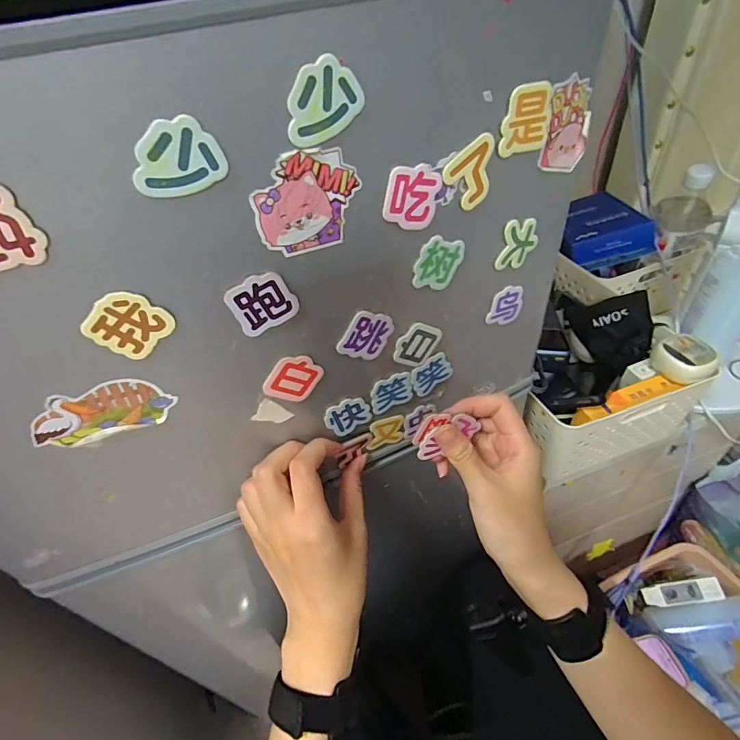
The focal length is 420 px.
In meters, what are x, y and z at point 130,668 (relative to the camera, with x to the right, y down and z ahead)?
(-0.257, 0.320, 0.454)

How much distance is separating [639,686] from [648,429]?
0.916 feet

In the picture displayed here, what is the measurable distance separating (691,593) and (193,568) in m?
0.917

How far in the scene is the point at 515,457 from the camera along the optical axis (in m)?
0.300

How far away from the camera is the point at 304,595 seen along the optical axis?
0.937ft

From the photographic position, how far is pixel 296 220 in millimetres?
210

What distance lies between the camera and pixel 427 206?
0.768 ft

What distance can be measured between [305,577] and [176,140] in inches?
10.19

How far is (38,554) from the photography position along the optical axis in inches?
11.34

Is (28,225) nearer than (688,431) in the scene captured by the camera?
Yes

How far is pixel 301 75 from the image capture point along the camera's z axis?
173 mm

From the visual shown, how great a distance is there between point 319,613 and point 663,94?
96.8 centimetres

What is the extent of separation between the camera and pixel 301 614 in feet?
0.950

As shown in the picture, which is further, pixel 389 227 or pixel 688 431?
pixel 688 431

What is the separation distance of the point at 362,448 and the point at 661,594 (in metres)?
0.744

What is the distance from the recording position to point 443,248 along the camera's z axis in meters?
0.256

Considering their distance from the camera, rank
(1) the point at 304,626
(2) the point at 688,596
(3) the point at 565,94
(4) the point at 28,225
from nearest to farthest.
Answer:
1. (4) the point at 28,225
2. (3) the point at 565,94
3. (1) the point at 304,626
4. (2) the point at 688,596

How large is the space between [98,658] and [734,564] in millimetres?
992

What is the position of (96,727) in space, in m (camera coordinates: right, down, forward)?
(-0.258, 0.337, 0.399)

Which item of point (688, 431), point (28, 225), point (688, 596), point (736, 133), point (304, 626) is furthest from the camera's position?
point (736, 133)

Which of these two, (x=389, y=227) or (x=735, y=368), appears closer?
(x=389, y=227)

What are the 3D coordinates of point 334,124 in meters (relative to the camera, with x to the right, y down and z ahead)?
(-0.016, -0.109, 0.189)

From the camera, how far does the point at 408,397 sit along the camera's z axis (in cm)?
32.8
